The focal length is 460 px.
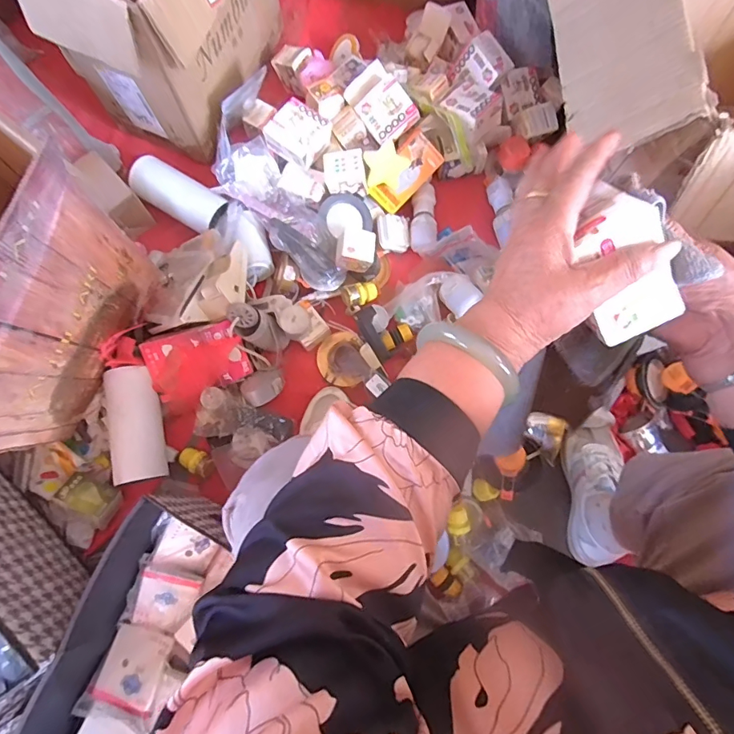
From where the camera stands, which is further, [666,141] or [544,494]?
[544,494]

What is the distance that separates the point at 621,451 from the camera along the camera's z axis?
774mm

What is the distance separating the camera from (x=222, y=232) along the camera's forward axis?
79.6 cm

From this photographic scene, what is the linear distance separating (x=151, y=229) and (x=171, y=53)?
1.015 ft

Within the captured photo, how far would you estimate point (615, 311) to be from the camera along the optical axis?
0.999ft

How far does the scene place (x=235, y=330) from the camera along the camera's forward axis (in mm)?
745

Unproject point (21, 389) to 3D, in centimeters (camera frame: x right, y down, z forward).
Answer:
(-37.1, 2.4, 49.4)

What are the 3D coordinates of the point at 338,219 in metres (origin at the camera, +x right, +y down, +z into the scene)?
(-0.050, -0.261, 0.813)

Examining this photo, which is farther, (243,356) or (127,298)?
(243,356)

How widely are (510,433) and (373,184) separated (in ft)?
1.823

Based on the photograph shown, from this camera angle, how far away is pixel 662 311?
0.304 meters

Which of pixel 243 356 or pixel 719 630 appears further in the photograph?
pixel 243 356

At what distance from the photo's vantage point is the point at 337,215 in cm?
81.5

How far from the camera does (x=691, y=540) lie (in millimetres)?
407

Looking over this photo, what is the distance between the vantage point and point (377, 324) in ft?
2.618

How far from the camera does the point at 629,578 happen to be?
24.0 cm

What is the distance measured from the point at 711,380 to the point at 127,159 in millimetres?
1011

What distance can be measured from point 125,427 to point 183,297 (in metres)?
0.217

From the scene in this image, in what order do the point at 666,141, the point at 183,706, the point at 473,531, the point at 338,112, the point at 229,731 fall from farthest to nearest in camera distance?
the point at 338,112
the point at 473,531
the point at 666,141
the point at 183,706
the point at 229,731

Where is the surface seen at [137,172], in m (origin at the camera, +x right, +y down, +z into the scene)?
(-0.404, -0.342, 0.810)

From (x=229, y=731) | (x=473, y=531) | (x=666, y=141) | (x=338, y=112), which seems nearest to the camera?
(x=229, y=731)

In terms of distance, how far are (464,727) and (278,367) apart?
2.129ft

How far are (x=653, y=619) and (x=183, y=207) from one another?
2.746 ft
